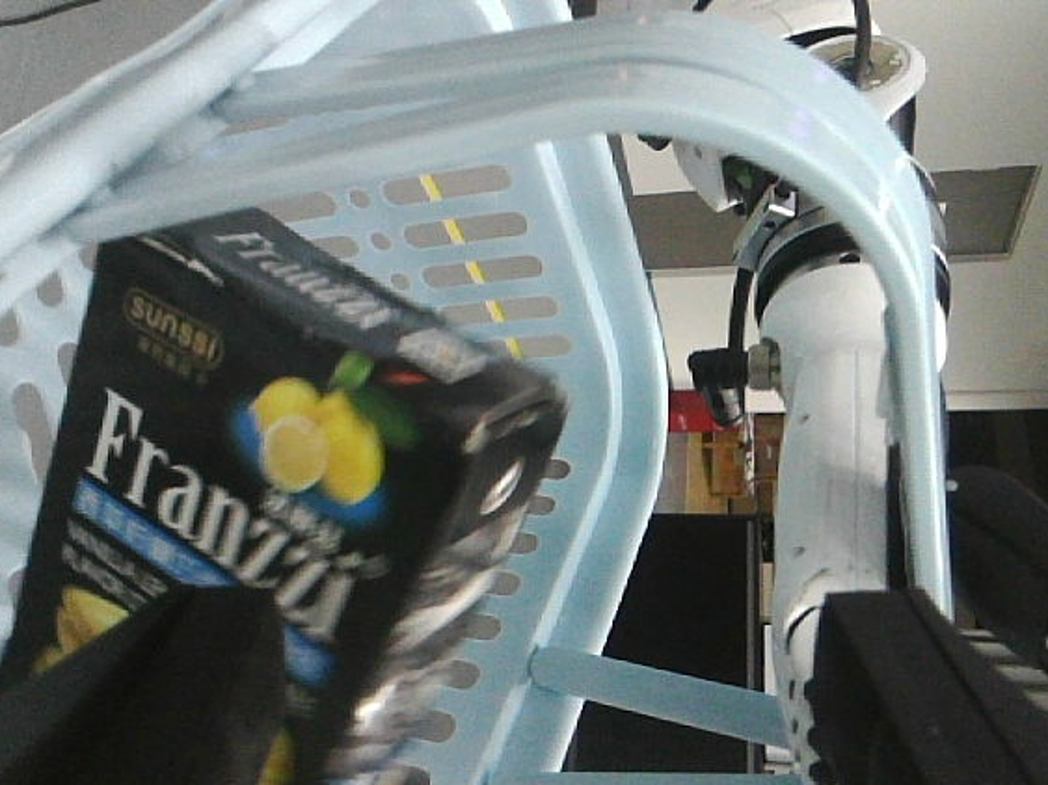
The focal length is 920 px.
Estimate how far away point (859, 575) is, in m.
0.291
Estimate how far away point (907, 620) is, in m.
0.097
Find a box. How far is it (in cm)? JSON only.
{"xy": [282, 428], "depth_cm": 18.8}
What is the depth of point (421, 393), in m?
0.174
